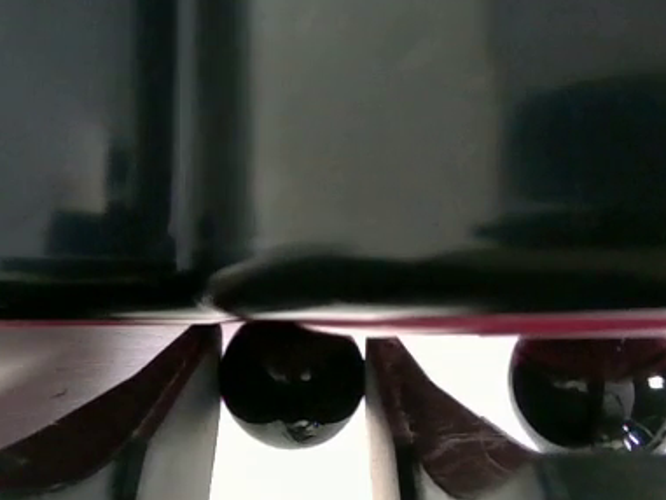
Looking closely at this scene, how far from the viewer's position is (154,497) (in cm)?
8.7

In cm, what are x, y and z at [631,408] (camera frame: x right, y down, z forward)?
(5.2, 2.8, 12.0)

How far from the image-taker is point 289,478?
220 mm

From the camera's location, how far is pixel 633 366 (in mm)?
121

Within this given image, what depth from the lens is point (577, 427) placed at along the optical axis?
0.121 meters

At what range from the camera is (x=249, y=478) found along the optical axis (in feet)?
0.642

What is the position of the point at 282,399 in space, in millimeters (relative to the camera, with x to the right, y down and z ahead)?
(-10, 30, 138)

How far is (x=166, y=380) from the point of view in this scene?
4.17 inches

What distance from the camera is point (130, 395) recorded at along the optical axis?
9.9 cm

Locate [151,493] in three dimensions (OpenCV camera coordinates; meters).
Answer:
(-0.023, 0.031, 0.085)

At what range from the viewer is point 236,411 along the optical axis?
0.457 feet

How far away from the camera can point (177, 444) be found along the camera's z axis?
3.93 inches
